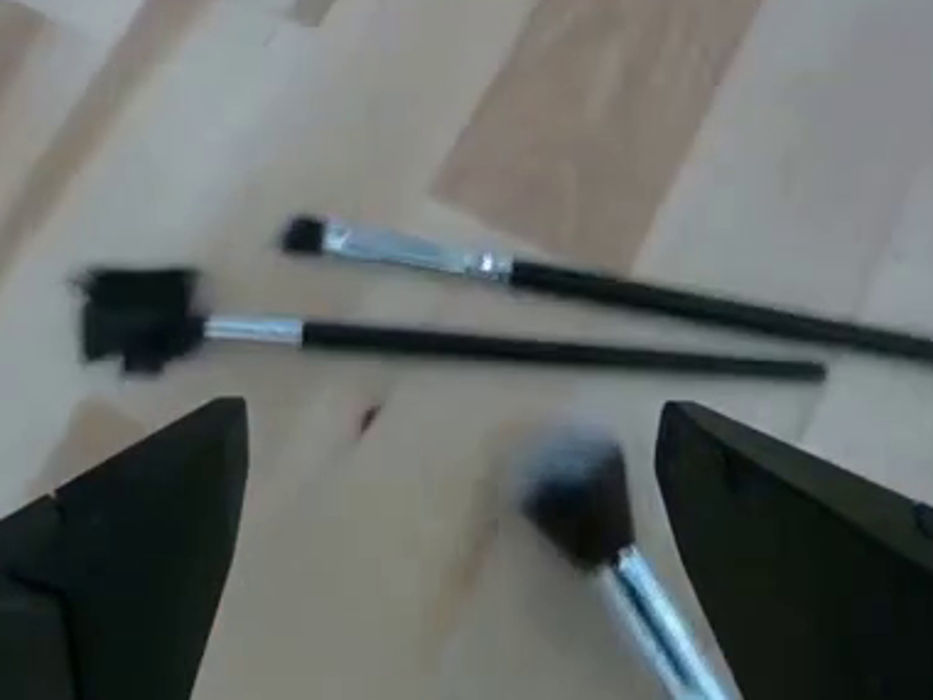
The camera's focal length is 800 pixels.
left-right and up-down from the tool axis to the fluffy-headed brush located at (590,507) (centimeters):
2.8 to the right and 3.3 down
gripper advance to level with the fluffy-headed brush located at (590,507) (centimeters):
2.9
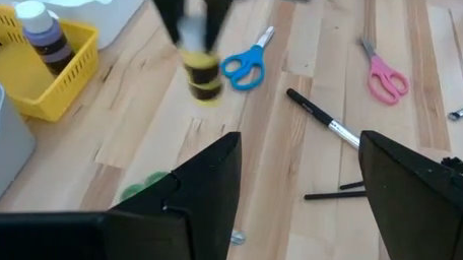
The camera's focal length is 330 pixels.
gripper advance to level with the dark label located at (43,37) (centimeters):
24.0
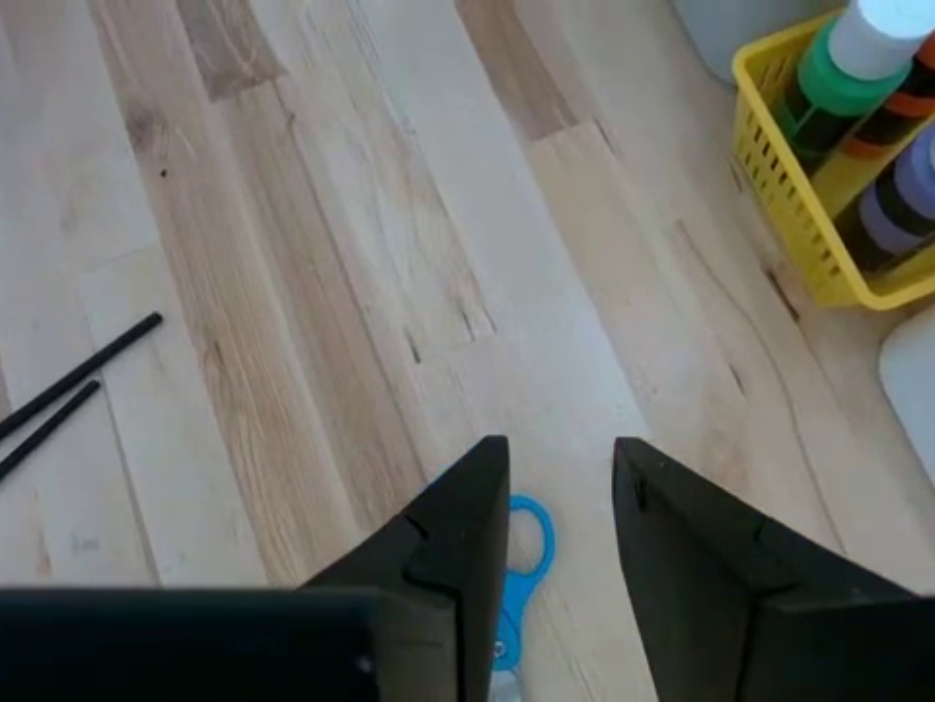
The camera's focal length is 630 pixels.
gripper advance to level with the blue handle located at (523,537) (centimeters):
12.5
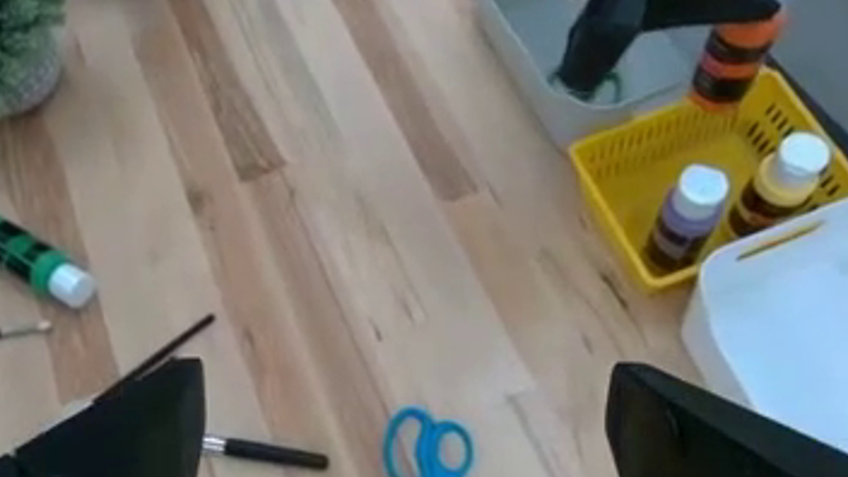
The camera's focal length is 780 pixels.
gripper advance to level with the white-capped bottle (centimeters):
34.4
